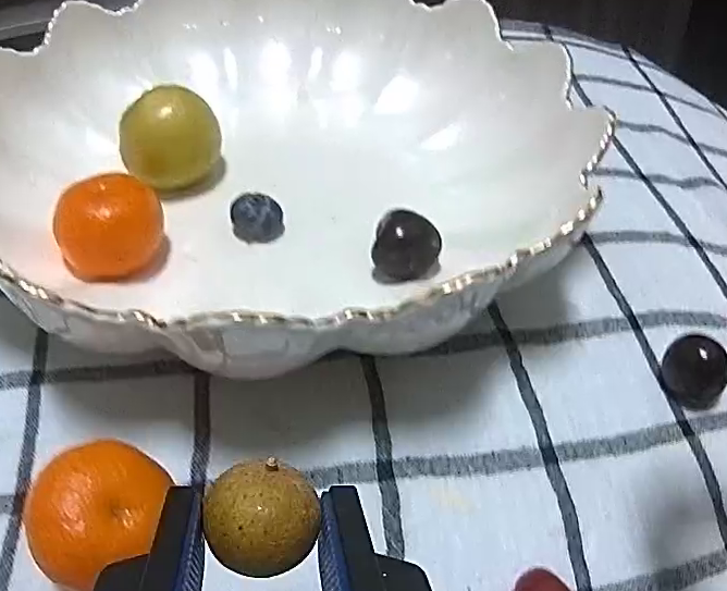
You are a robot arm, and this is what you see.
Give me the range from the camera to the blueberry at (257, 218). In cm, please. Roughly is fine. 27 centimeters
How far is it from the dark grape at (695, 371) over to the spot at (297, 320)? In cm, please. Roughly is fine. 16 centimeters
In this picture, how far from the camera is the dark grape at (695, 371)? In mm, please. 229 millimeters
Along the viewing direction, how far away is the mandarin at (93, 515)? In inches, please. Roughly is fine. 6 inches
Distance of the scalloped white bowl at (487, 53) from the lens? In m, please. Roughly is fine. 0.33 meters
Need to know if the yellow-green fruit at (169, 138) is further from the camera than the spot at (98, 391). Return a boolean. True
